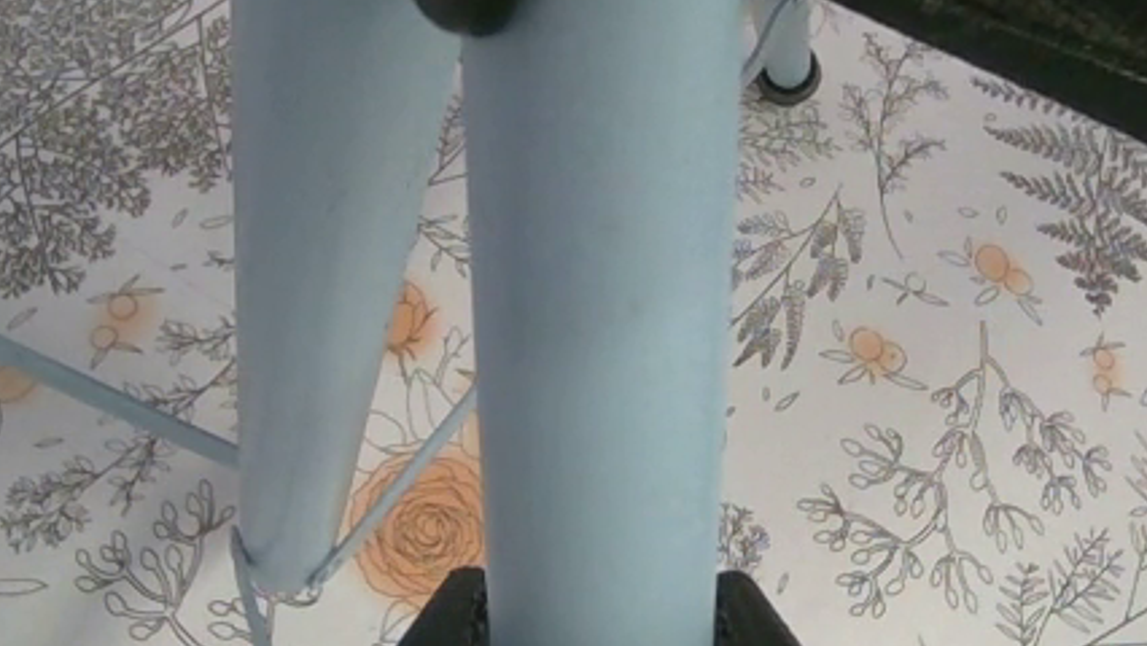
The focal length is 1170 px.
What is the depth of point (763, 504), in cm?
30.4
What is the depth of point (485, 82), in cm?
5.7
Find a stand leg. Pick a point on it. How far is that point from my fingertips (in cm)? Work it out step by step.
Where the fingertips would meet: pixel (603, 633), depth ≈ 9.5 cm
Stand leg: pixel (596, 82), depth ≈ 5.5 cm
Ahead = object depth - fingertip depth = 5.5 - 9.5 = -4.0 cm
Right of the fingertips ≈ -0.1 cm
Down from the fingertips ≈ -4.1 cm
Straight-line distance = √(ahead² + right² + down²) = √((-4.0)² + (-0.1)² + (-4.1)²) = 5.7 cm
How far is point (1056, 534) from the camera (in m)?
0.321
